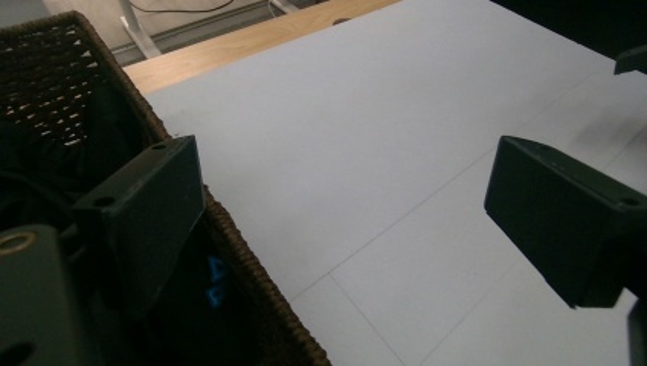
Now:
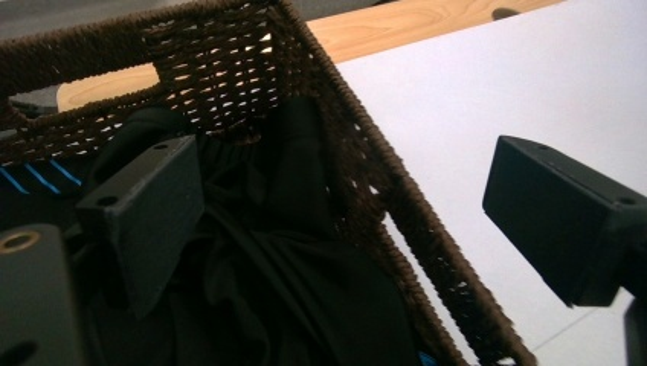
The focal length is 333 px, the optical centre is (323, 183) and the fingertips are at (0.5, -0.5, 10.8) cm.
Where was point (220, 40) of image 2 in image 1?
[39, 59]
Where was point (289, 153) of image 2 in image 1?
[95, 128]
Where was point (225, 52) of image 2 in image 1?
[50, 69]
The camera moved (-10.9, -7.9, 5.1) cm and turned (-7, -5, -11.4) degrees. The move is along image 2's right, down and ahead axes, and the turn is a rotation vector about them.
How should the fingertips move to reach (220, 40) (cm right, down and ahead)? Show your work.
Match in image 1: (39, 59)
Lens distortion: small
Corrected for the turn = (39, 59) rotated by (7, 5, 11.4) degrees = (103, -32)
Parallax in x = 103 - 220 = -117 px
Pixels from centre = 103 - 323 = -220 px
Depth = (focal length * move right - pixels from centre * move ahead) / parallax = (333 * (-10.9) - (-220) * 5.1) / (-117) = (-3629.7 - (-1122)) / (-117) = -2507.7 / (-117) = 21.4 cm
Right of the camera = (x - centre x) * depth / focal length = (220 - 323) * 21.4 / 333 = -6.6 cm
Down from the camera = (y - centre y) * depth / focal length = (40 - 183) * 21.4 / 333 = -9.2 cm
Offset = (right, down, depth) - fingertips = (-6.6, -9.2, 21.4) - (0.5, -0.5, 10.8) = (-7.1, -8.7, 10.6) cm
Between the fingers? no
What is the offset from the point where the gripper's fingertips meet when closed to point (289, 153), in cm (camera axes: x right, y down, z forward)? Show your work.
Match in image 1: (95, 128)
Lens distortion: small
Corrected for the turn = (95, 128) rotated by (7, 5, 11.4) degrees = (147, 48)
Parallax in x = 147 - 289 = -142 px
Pixels from centre = 147 - 323 = -176 px
Depth = (focal length * move right - pixels from centre * move ahead) / parallax = (333 * (-10.9) - (-176) * 5.1) / (-142) = (-3629.7 - (-897.6)) / (-142) = -2732.1 / (-142) = 19.2 cm
Right of the camera = (x - centre x) * depth / focal length = (289 - 323) * 19.2 / 333 = -2.0 cm
Down from the camera = (y - centre y) * depth / focal length = (153 - 183) * 19.2 / 333 = -1.7 cm
Offset = (right, down, depth) - fingertips = (-2.0, -1.7, 19.2) - (0.5, -0.5, 10.8) = (-2.5, -1.2, 8.4) cm
Between the fingers? no
